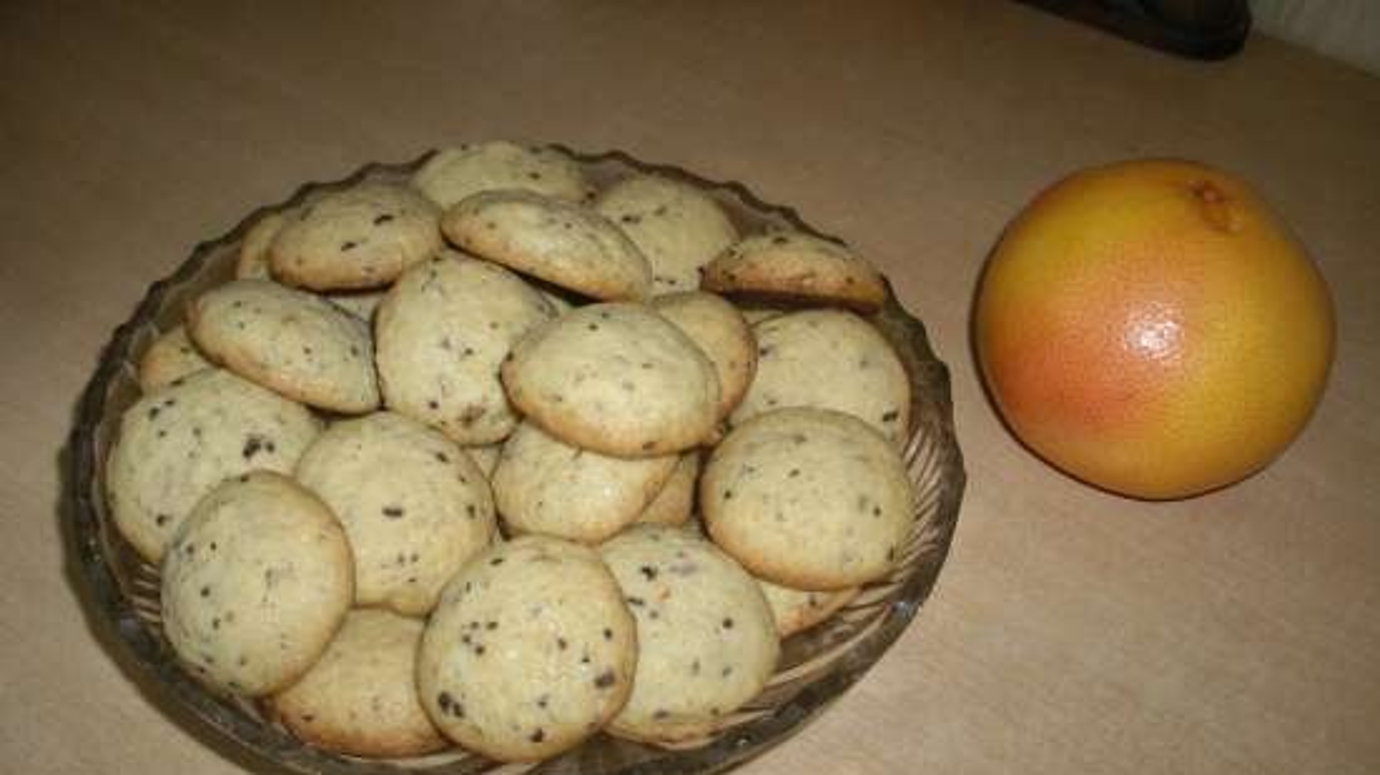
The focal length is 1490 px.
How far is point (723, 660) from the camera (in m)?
0.419
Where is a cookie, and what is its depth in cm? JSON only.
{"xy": [528, 650], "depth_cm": 40.7}
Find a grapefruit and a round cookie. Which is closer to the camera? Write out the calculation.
Grapefruit: at (1152, 329), depth ~ 47.0 cm
Round cookie: at (257, 583), depth ~ 41.2 cm
Depths: 41.2 < 47.0
Answer: round cookie
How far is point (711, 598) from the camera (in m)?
0.429
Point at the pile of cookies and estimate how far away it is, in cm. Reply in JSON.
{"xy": [513, 460], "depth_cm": 46.1}
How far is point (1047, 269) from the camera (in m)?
0.493
